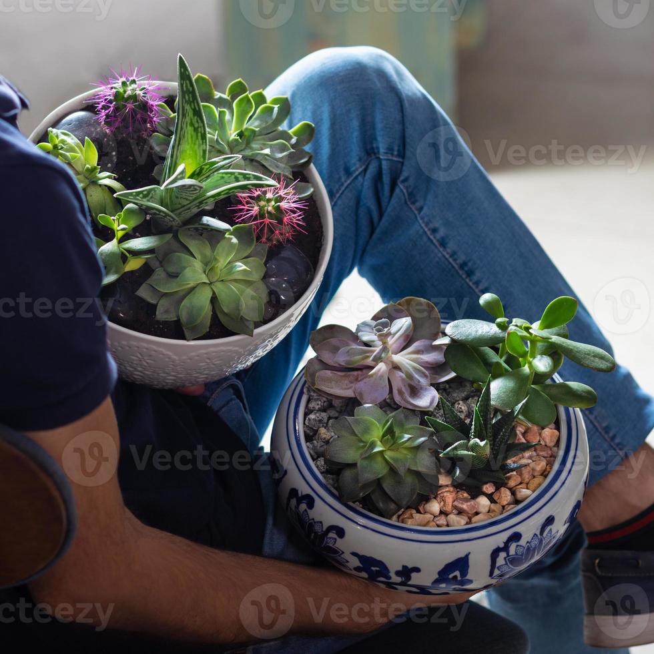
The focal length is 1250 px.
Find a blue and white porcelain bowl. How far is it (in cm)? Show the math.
Location: (427, 544)
Opposite edges: (283, 504), (566, 528)
Span in pixels = √((566 - 283)² + (528 - 504)²) = 284 px
True span ≈ 22.5 cm
Distance = focal length × true span / span in pixels = 1250 × 22.5 / 284 = 99.0 cm
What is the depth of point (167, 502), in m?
1.036
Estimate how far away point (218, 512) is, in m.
1.075
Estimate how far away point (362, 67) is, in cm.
119.6
